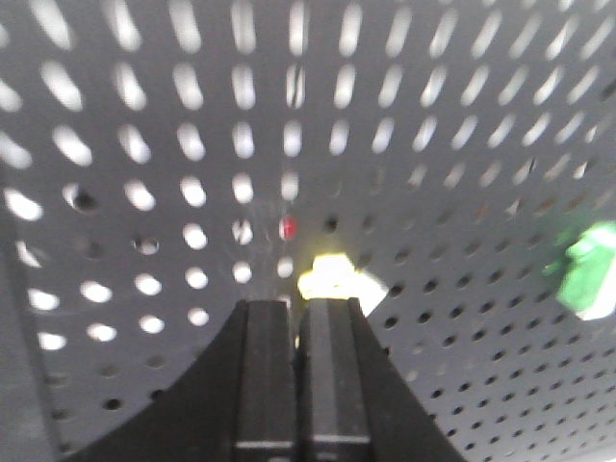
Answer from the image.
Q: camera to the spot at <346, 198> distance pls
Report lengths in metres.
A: Approximately 0.170 metres.
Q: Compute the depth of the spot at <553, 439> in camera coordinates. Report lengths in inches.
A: I'd estimate 11.4 inches.
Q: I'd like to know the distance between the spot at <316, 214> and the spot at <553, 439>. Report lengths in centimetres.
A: roughly 23.5 centimetres
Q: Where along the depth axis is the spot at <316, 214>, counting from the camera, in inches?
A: Its depth is about 6.7 inches.
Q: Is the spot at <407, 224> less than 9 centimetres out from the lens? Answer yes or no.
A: no
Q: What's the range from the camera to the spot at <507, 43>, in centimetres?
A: Depth: 16.2 centimetres.
